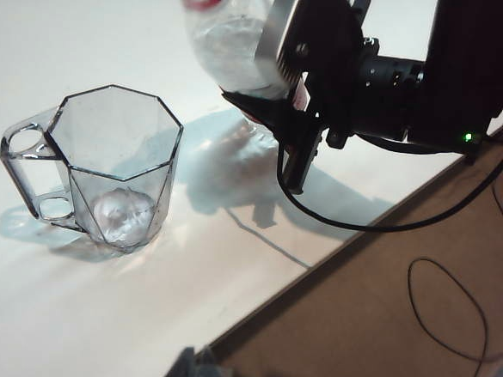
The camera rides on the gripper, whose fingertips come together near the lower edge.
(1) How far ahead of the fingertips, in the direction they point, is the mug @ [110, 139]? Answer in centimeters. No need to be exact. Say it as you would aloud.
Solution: twenty centimetres
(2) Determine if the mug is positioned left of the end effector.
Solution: yes
